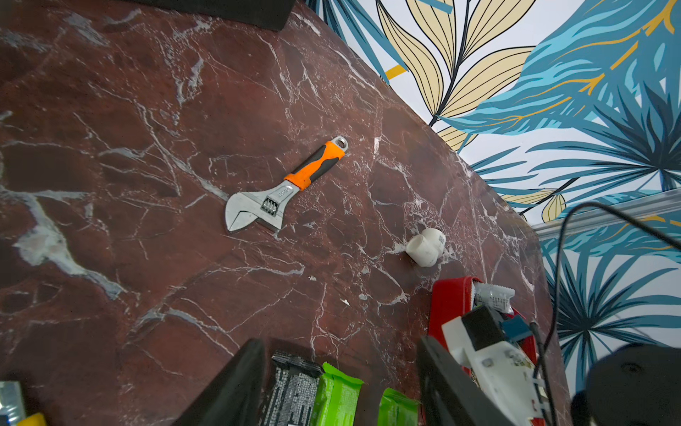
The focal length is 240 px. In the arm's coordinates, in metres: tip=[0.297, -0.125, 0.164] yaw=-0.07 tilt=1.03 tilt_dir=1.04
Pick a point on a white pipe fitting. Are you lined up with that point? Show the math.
White pipe fitting: at (426, 247)
Going straight down, the gripper lands at: (234, 333)
Error right in the image ≈ 0.234 m
Error up in the image ≈ 0.100 m
Image right, in the arm's axes = (cos(yaw), sin(yaw)) = (cos(-0.07), sin(-0.07)) = (0.998, -0.070)
Image up, in the arm's axes = (-sin(yaw), cos(yaw)) = (0.070, 0.998)
Move = error right · image right + error up · image up = 0.234 · (0.998, -0.070) + 0.100 · (0.070, 0.998) = (0.241, 0.083) m
Goal = tip + move = (0.297, -0.125) + (0.241, 0.083) = (0.538, -0.042) m
Distance to move = √(0.241² + 0.083²) = 0.255 m
Lined up (within 0.02 m)? 0.255 ≥ 0.02, so no
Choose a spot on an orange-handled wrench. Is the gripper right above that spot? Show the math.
Orange-handled wrench: at (280, 192)
Going straight down, the gripper lands at: (234, 333)
Error right in the image ≈ 0.023 m
Error up in the image ≈ 0.131 m
Image right, in the arm's axes = (cos(yaw), sin(yaw)) = (cos(-0.07), sin(-0.07)) = (0.998, -0.070)
Image up, in the arm's axes = (-sin(yaw), cos(yaw)) = (0.070, 0.998)
Move = error right · image right + error up · image up = 0.023 · (0.998, -0.070) + 0.131 · (0.070, 0.998) = (0.032, 0.129) m
Goal = tip + move = (0.297, -0.125) + (0.032, 0.129) = (0.329, 0.004) m
Distance to move = √(0.032² + 0.129²) = 0.133 m
Lined up (within 0.02 m)? 0.133 ≥ 0.02, so no
